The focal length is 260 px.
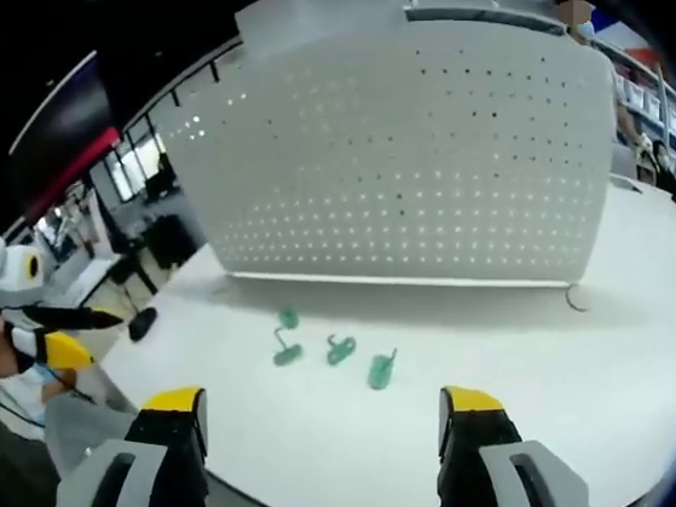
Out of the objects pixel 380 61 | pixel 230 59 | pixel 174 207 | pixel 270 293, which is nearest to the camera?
pixel 380 61

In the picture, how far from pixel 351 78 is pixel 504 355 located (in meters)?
0.382

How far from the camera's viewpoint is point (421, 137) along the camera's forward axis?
0.270 meters

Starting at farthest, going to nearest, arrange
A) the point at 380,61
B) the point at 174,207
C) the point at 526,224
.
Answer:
the point at 174,207 > the point at 526,224 > the point at 380,61

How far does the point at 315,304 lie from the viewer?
0.415 meters

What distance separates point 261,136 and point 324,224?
0.163 m

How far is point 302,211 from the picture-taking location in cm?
38.5

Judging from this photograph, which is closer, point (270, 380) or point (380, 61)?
point (380, 61)

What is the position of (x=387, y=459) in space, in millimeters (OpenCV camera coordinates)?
(54, 206, 194)

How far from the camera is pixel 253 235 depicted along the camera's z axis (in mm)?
447

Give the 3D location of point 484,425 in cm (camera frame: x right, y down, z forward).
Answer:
(5.1, 5.7, 6.2)

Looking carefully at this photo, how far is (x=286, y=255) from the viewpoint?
1.491 feet

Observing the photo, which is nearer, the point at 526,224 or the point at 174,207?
the point at 526,224

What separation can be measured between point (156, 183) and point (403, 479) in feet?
10.382

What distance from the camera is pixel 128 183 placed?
12.314 ft

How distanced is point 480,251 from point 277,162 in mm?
318

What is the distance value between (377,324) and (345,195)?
187 millimetres

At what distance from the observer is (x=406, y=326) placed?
338 mm

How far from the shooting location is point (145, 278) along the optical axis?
2.692 ft

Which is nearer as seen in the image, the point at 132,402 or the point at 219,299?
the point at 132,402

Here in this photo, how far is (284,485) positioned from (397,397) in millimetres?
163

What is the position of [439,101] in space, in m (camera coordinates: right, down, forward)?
(0.116, -0.173, 0.237)

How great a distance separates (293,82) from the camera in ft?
0.878
